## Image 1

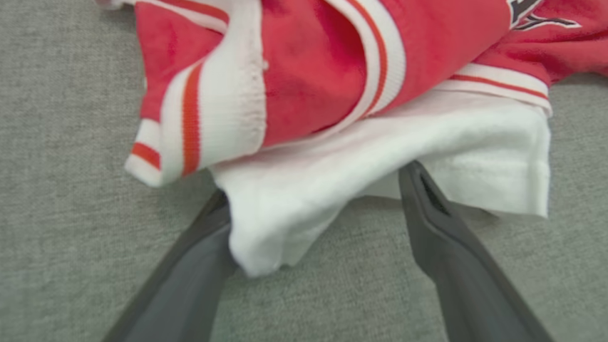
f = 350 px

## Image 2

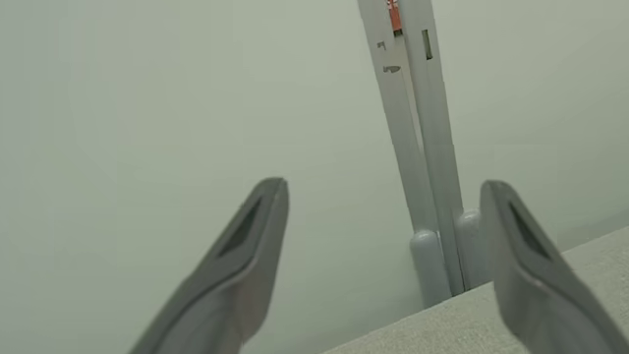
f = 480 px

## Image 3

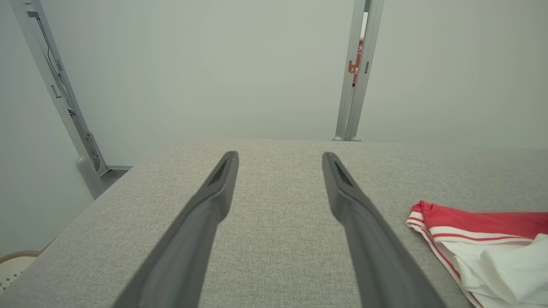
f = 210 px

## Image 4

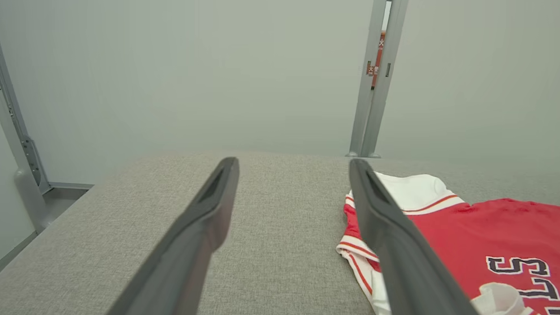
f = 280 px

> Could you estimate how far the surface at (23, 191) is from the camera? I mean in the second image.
53.5 centimetres
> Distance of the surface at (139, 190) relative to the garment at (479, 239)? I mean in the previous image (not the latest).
44.7 centimetres
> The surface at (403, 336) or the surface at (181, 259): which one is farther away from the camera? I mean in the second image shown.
The surface at (181, 259)
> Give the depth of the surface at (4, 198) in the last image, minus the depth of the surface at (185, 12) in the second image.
12.5 centimetres
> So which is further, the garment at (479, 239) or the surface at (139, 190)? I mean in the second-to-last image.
The surface at (139, 190)
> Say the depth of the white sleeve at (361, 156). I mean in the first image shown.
9.5 centimetres
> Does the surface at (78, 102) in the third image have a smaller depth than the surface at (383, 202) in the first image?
Nope
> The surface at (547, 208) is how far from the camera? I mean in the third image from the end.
66.1 centimetres
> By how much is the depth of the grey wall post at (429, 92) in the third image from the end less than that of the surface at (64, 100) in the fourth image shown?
21.3 centimetres
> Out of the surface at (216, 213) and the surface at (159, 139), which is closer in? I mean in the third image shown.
The surface at (216, 213)
